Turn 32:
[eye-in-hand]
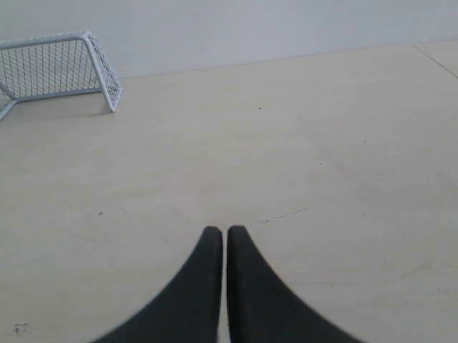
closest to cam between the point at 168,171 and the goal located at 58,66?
the point at 168,171
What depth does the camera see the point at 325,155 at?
42.4 cm
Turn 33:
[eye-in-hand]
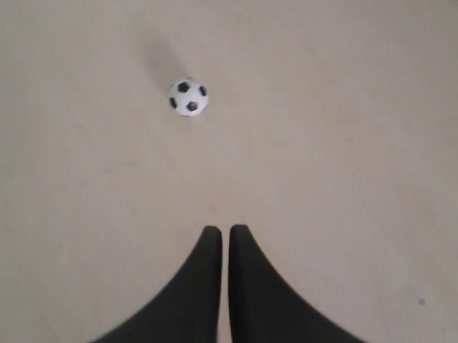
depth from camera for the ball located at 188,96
29.9 cm
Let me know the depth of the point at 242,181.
31.1 cm
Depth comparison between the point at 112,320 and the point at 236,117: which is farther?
the point at 236,117
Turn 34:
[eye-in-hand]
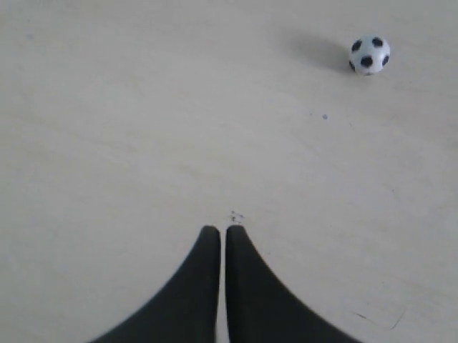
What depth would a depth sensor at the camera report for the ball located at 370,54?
32.7 cm
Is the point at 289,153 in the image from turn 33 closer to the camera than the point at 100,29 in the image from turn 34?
yes
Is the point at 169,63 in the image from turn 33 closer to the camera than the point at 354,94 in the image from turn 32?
yes
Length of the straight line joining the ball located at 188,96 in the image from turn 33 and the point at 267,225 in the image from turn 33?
12.9 cm
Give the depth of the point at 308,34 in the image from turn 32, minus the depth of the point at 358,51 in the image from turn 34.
31.3 cm
